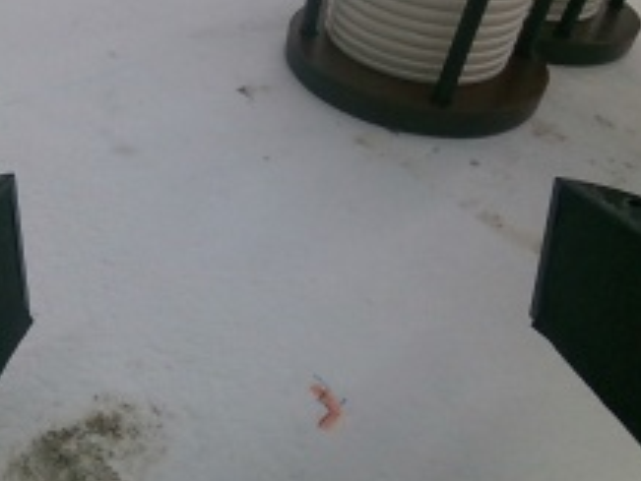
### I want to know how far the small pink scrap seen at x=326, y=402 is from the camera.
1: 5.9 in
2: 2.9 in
1

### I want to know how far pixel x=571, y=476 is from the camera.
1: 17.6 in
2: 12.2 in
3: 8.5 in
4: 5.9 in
4

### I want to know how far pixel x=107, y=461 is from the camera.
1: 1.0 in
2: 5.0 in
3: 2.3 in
2

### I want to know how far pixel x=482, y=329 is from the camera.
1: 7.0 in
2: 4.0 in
1

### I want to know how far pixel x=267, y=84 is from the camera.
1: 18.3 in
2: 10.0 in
2

